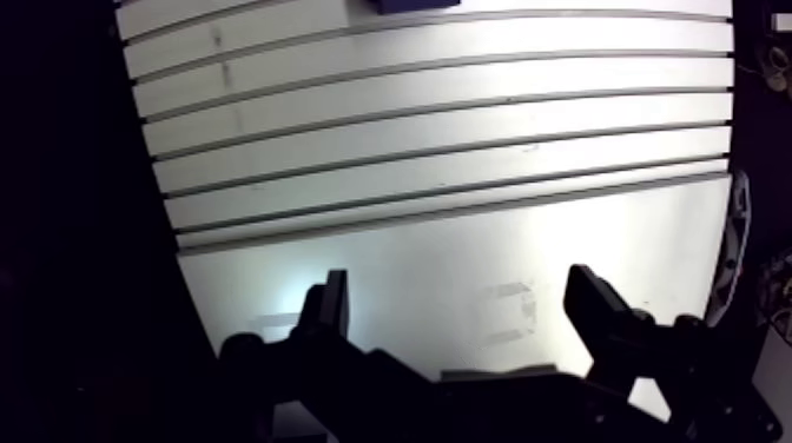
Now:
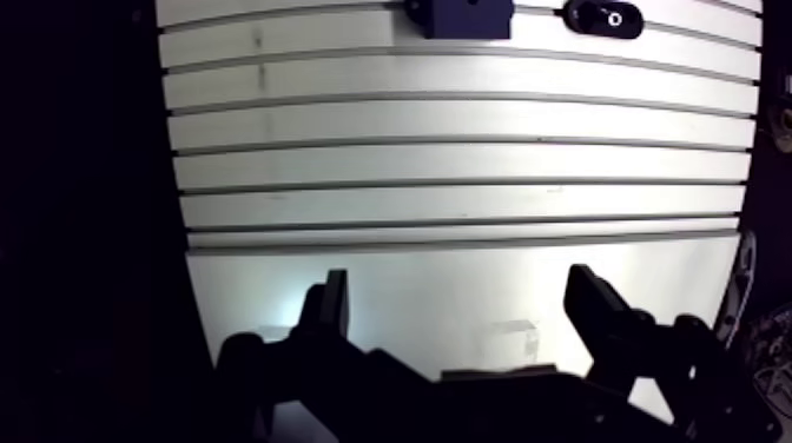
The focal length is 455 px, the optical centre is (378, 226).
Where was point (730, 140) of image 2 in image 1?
[708, 81]
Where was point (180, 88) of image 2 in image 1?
[150, 96]
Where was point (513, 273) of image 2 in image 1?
[500, 237]
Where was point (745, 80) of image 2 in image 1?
[717, 19]
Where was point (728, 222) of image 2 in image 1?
[718, 164]
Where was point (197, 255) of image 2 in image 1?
[187, 254]
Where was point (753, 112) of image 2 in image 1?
[730, 50]
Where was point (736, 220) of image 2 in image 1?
[725, 162]
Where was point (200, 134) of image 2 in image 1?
[175, 137]
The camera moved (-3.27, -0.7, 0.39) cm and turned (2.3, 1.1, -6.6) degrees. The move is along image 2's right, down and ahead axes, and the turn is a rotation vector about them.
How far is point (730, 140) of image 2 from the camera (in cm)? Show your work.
Match in image 1: (708, 81)
Lens distortion: too large to triangulate
Estimated depth: about 48.6 cm
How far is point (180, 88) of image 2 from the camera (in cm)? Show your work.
Match in image 1: (150, 96)
Lens distortion: too large to triangulate
Estimated depth: about 47.2 cm
